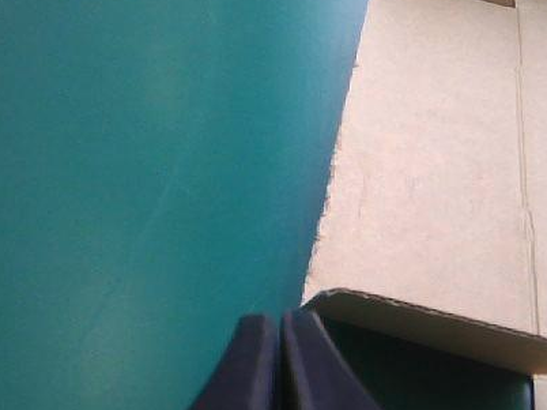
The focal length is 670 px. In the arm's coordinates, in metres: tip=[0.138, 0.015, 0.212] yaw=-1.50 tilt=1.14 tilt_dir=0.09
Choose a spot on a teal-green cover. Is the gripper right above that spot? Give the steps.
Teal-green cover: pixel (114, 234)
Where the gripper would land: below the picture
Offset right in the picture ≈ -0.092 m
Offset up in the picture ≈ 0.172 m
Picture right, in the arm's axes = (cos(yaw), sin(yaw)) = (cos(-1.50), sin(-1.50)) = (0.071, -0.997)
Picture up, in the arm's axes = (-sin(yaw), cos(yaw)) = (0.997, 0.071)
Move = offset right × picture right + offset up × picture up = -0.092 × (0.071, -0.997) + 0.172 × (0.997, 0.071) = (0.165, 0.104) m
Goal = tip + move = (0.138, 0.015) + (0.165, 0.104) = (0.303, 0.119) m
Distance to move = √(0.165² + 0.104²) = 0.195 m
Lined up (within 0.02 m)? 0.195 ≥ 0.02, so no
